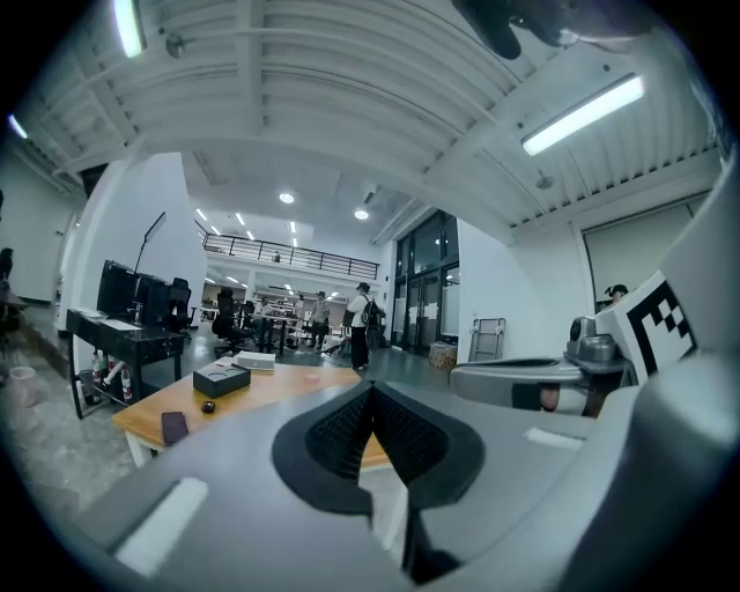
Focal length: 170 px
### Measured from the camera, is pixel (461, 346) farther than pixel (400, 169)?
Yes.

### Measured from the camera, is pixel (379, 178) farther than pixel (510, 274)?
No.

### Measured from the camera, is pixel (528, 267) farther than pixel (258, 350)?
No.

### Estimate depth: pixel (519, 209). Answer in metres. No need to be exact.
2.0 m, roughly.

